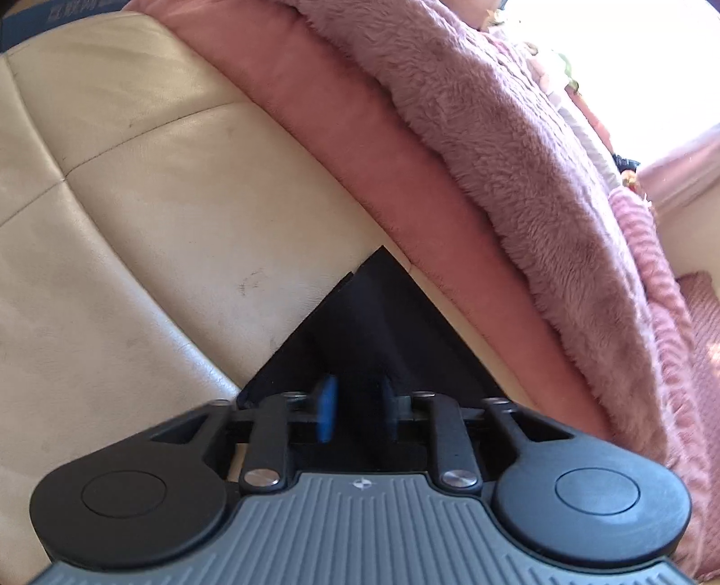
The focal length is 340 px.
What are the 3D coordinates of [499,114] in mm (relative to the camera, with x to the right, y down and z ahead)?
(121, -161, 241)

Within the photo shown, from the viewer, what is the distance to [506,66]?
95.9cm

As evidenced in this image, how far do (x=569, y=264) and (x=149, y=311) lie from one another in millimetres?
339

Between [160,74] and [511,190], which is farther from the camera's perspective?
[511,190]

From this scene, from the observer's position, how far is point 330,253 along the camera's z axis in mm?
216

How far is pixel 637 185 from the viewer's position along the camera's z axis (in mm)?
1398

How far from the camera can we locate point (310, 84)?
0.797 feet

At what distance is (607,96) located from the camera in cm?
139.8

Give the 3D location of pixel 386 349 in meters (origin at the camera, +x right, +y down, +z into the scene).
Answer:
(0.015, 0.027, 0.186)

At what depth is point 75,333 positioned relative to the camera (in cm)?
11.1

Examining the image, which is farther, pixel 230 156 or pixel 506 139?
pixel 506 139

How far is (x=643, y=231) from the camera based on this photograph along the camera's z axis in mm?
1094

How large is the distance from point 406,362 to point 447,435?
11.3cm

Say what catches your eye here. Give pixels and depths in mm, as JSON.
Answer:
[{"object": "pants", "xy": [369, 324], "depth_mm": 189}, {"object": "pink sheet", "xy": [351, 149], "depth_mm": 252}, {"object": "cream leather", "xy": [157, 224], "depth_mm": 154}]

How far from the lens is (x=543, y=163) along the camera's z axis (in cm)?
25.1

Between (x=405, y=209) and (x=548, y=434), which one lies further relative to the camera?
(x=405, y=209)

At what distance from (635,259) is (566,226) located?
129.3 cm

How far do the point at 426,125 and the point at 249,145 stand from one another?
0.149m
